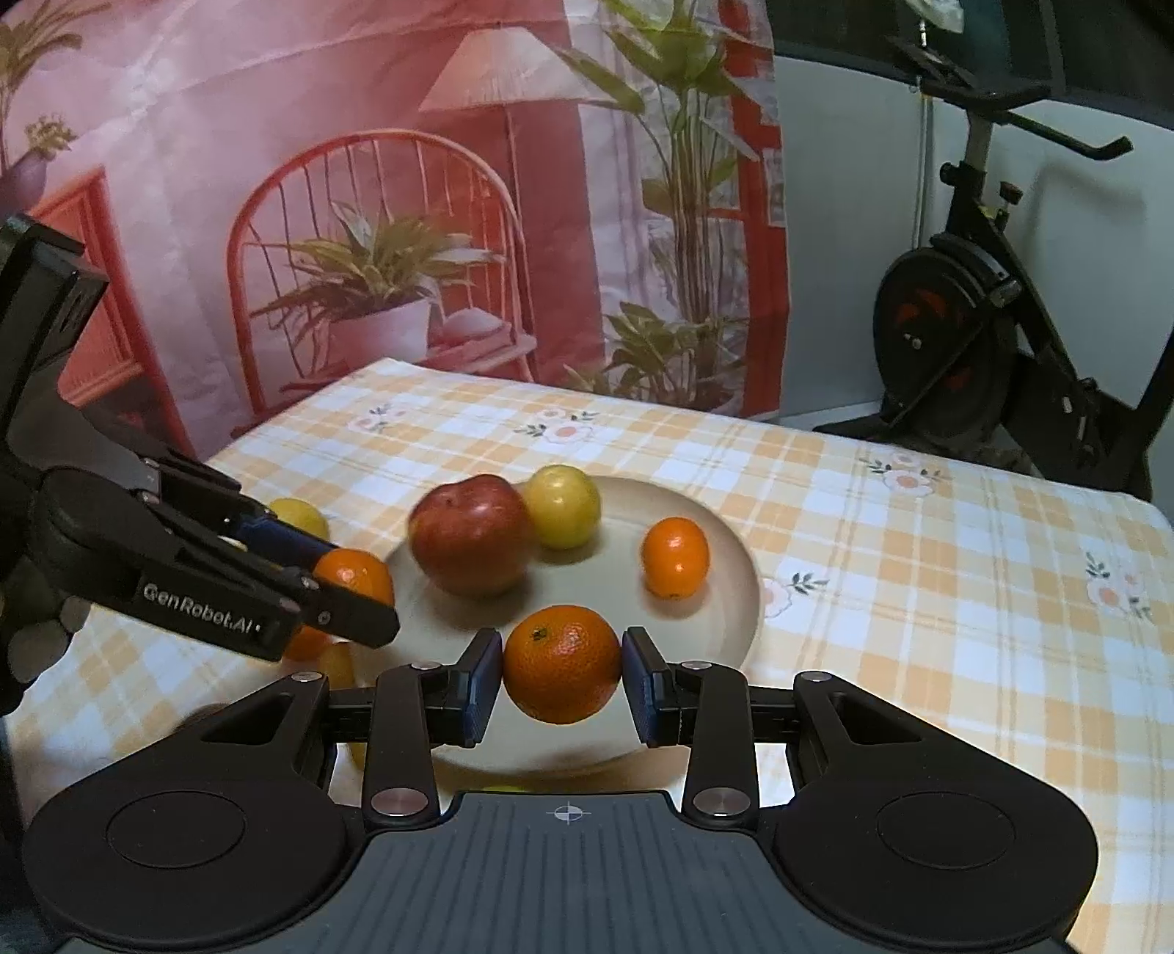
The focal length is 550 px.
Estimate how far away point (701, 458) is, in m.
0.385
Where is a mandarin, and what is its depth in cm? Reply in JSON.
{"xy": [562, 661], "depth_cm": 13.5}
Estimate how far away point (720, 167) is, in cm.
73.8
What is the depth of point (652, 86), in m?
0.631
